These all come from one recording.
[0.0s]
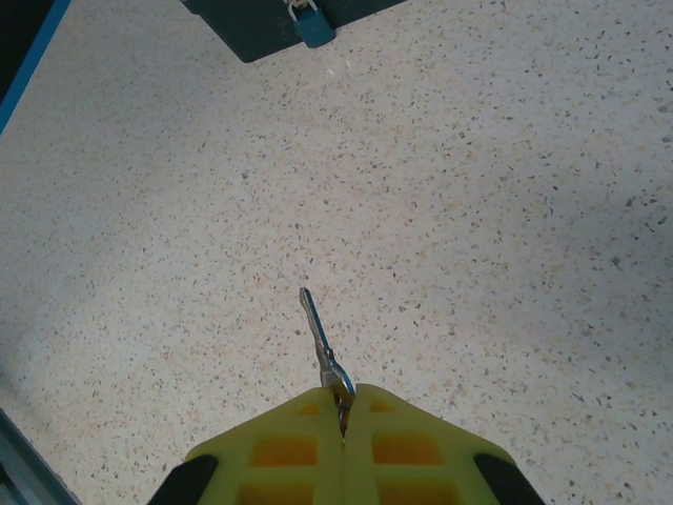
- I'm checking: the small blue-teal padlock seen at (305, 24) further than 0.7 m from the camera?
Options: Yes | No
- No
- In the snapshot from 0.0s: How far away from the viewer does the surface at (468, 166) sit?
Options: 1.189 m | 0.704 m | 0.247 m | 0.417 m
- 0.247 m
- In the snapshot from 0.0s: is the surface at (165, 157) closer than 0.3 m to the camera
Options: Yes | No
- No
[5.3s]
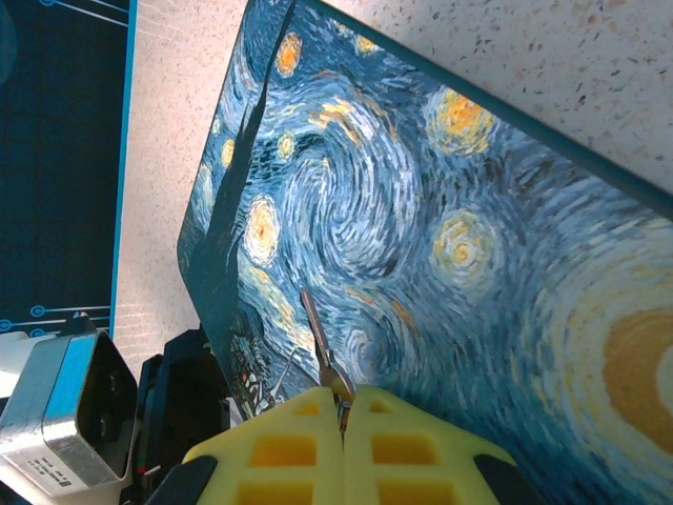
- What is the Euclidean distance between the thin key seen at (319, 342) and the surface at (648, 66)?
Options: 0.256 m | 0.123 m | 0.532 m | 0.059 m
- 0.123 m
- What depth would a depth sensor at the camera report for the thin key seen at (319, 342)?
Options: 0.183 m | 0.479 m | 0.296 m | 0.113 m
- 0.113 m
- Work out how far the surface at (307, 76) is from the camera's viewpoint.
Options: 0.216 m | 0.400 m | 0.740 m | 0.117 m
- 0.117 m
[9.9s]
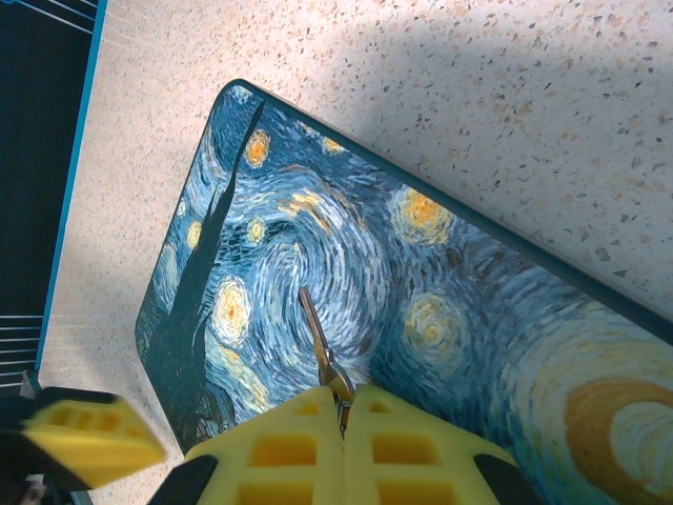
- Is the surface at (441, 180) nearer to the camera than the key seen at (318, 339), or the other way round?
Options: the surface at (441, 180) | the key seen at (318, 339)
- the key seen at (318, 339)
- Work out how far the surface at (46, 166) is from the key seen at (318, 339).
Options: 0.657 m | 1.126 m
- 0.657 m
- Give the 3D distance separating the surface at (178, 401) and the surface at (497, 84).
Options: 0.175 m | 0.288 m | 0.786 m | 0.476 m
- 0.175 m
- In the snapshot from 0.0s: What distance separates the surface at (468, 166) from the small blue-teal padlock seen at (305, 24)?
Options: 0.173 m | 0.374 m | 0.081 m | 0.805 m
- 0.173 m
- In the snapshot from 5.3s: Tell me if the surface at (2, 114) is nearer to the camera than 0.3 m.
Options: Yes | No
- No
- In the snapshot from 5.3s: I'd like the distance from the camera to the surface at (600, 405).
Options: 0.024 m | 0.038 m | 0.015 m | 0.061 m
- 0.061 m
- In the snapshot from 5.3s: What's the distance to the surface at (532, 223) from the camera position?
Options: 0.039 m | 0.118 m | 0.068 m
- 0.068 m
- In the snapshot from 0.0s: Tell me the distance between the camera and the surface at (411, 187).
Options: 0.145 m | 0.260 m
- 0.260 m
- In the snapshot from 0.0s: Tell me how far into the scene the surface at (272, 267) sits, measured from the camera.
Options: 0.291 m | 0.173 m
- 0.291 m
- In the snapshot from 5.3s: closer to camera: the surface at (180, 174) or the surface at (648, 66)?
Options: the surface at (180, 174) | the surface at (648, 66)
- the surface at (648, 66)
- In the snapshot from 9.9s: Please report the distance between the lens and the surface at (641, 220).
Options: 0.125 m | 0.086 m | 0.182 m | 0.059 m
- 0.125 m
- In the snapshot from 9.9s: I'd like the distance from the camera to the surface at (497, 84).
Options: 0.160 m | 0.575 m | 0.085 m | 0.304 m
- 0.160 m
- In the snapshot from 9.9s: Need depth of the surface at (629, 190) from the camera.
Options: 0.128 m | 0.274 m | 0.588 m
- 0.128 m
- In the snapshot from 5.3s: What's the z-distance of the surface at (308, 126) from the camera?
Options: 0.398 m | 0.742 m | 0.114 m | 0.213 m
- 0.114 m
